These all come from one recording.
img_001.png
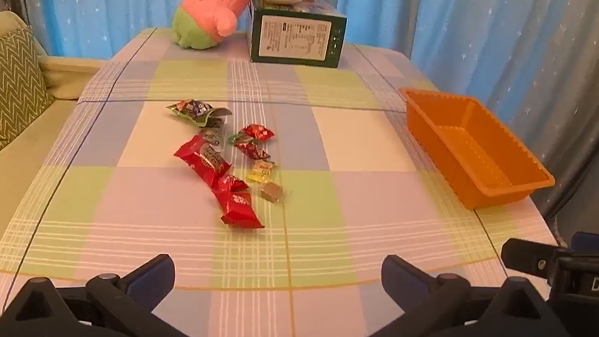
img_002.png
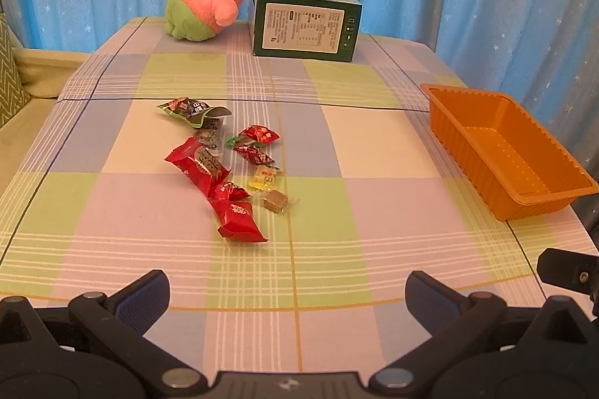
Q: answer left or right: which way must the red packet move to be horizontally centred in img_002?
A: right
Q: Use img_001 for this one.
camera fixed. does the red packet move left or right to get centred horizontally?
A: right
